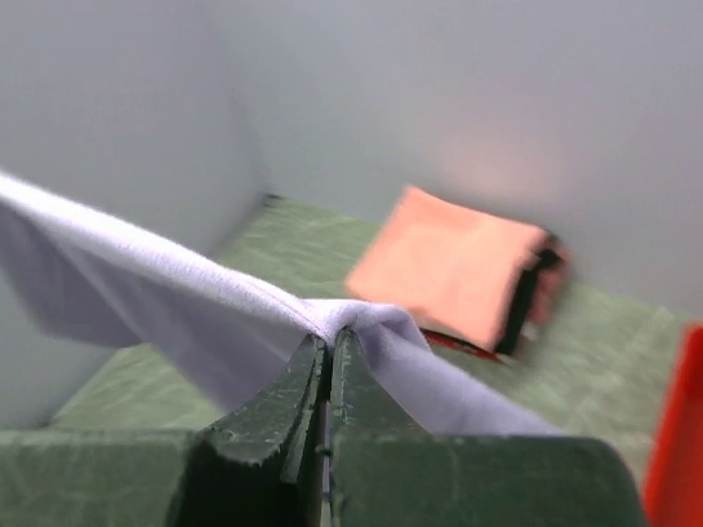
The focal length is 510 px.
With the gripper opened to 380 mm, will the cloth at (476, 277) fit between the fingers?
yes
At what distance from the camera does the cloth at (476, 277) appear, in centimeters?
71.5 cm
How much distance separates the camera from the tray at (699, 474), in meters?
0.602 m
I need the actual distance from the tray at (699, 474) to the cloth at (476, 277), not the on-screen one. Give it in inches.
14.1 in
